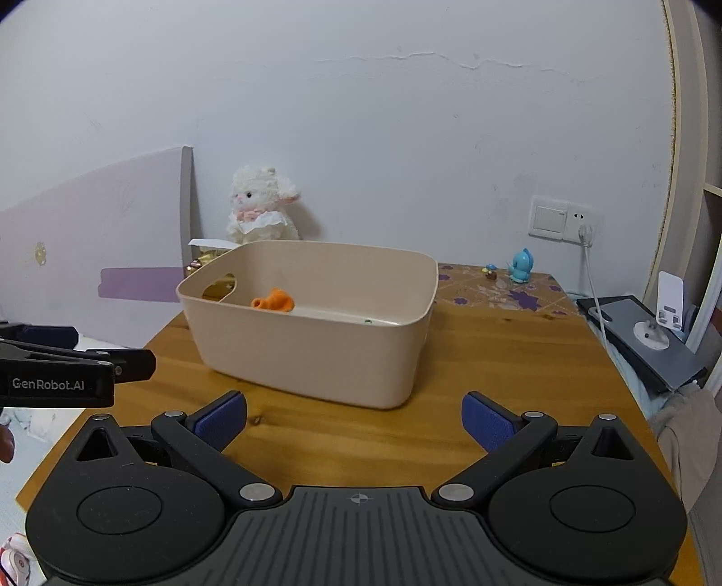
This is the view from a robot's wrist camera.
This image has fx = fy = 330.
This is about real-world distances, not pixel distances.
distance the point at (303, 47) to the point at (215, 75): 0.222 m.
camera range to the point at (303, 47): 0.540 m.
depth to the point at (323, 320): 0.300 m.
